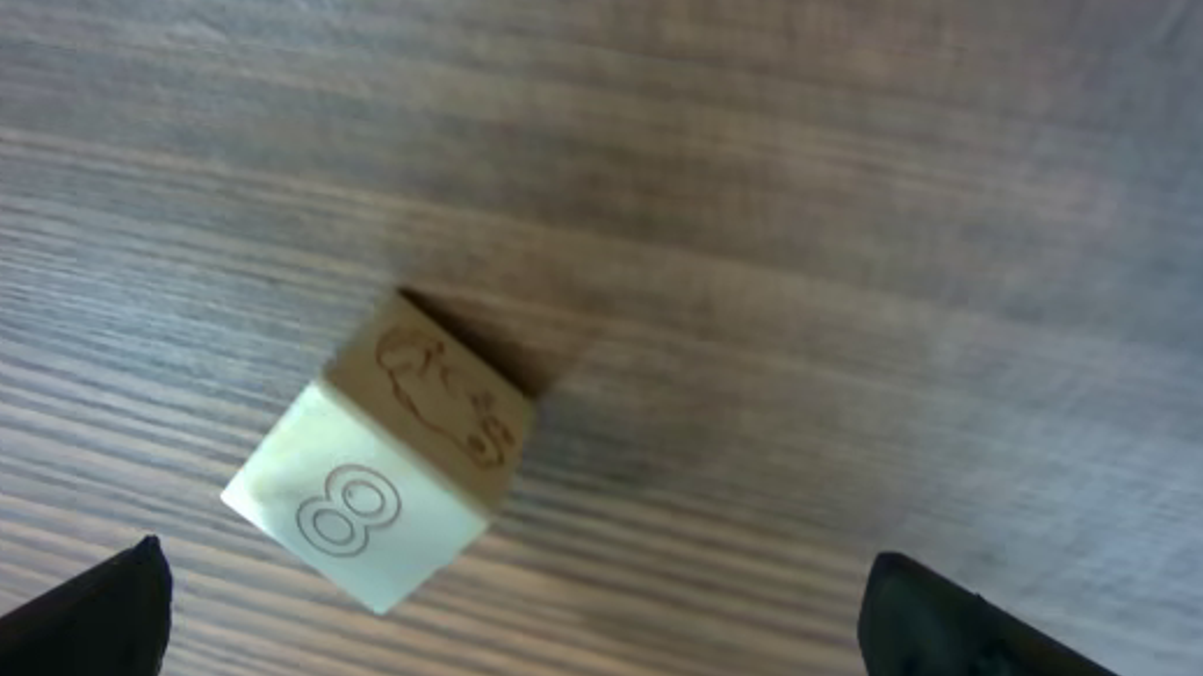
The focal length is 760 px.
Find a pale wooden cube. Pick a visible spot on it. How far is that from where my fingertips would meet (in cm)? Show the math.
Where the fingertips would meet: pixel (514, 588), depth ≈ 9.5 cm
Pale wooden cube: pixel (370, 484), depth ≈ 10.3 cm
Ahead = object depth - fingertip depth = 10.3 - 9.5 = 0.8 cm
Right of the fingertips ≈ -2.0 cm
Down from the fingertips ≈ -1.1 cm
Straight-line distance = sqrt(ahead^2 + right^2 + down^2) = sqrt(0.8^2 + (-2.0)^2 + (-1.1)^2) = 2.4 cm
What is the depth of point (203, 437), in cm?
14.7
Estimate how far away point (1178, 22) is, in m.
0.084
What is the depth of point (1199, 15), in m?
0.083
